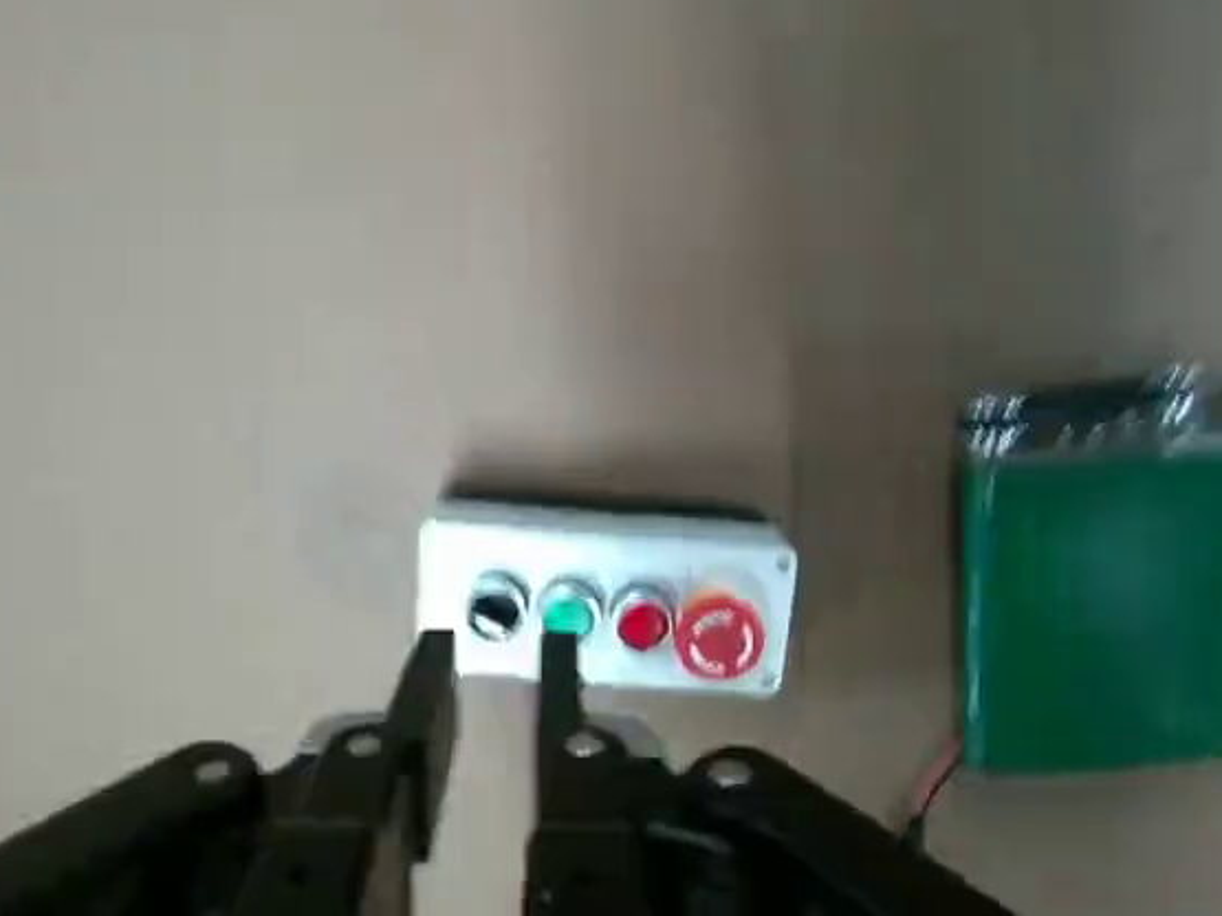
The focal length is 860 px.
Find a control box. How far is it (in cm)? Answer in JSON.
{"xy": [677, 597], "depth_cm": 38.5}
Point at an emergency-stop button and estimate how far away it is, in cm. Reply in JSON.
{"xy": [721, 635], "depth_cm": 36.8}
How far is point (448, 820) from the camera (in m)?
0.48
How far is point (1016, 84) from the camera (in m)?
0.41
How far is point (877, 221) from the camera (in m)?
0.42
